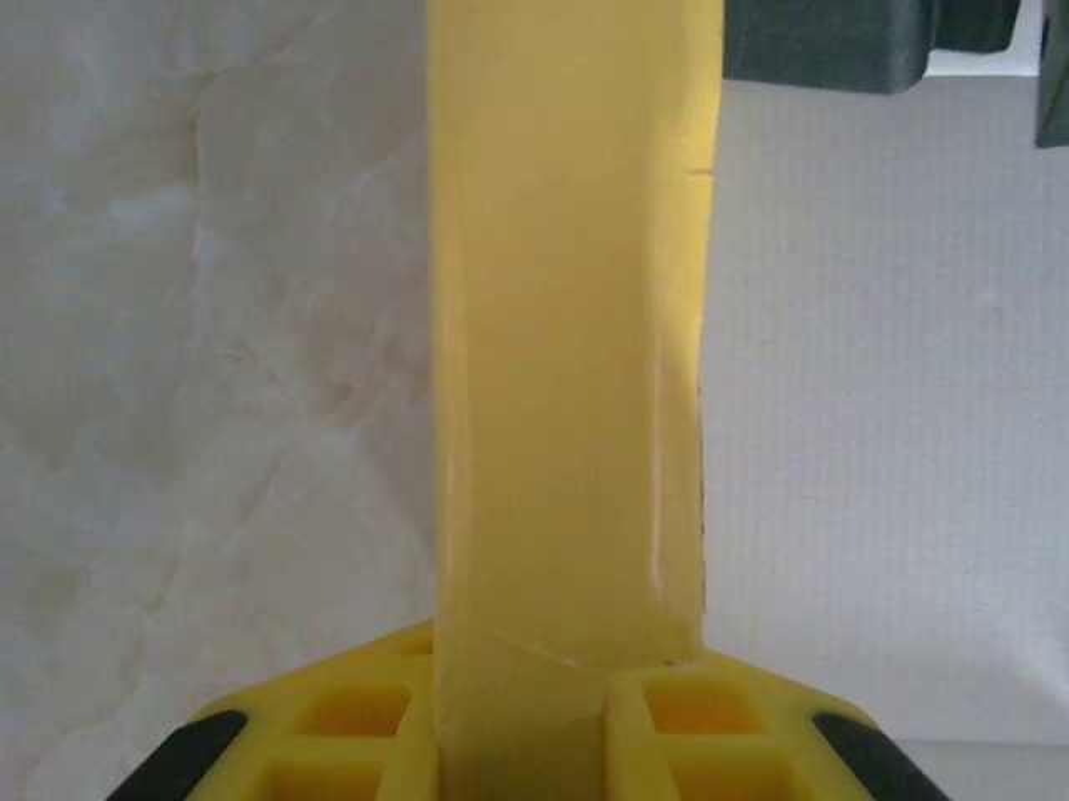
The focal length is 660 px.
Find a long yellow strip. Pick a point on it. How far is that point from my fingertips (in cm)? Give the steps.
Where the fingertips would meet: at (529, 645), depth ~ 9.4 cm
Long yellow strip: at (573, 107), depth ~ 6.2 cm
Ahead = object depth - fingertip depth = 6.2 - 9.4 = -3.2 cm
Right of the fingertips ~ 0.4 cm
Down from the fingertips ~ -6.3 cm
Distance = sqrt(ahead**2 + right**2 + down**2) = sqrt((-3.2)**2 + 0.4**2 + (-6.3)**2) = 7.1 cm
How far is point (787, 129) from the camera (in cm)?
18.9
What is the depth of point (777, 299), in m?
0.189
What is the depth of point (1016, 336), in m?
0.190
